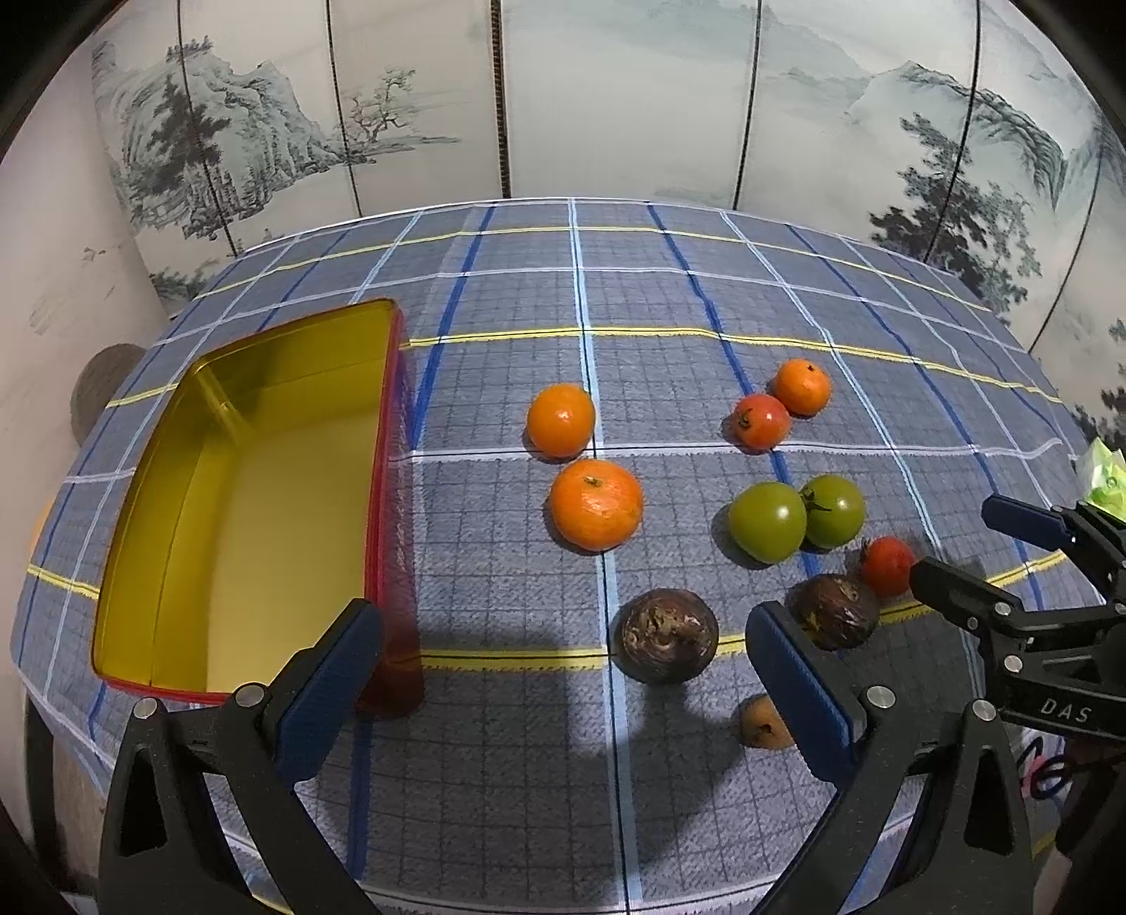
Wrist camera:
the orange fruit at (596, 500) vs the red tomato at (760, 421), which is further away
the red tomato

Would you say the orange fruit at (596, 500) is wider than 20mm? Yes or no?
yes

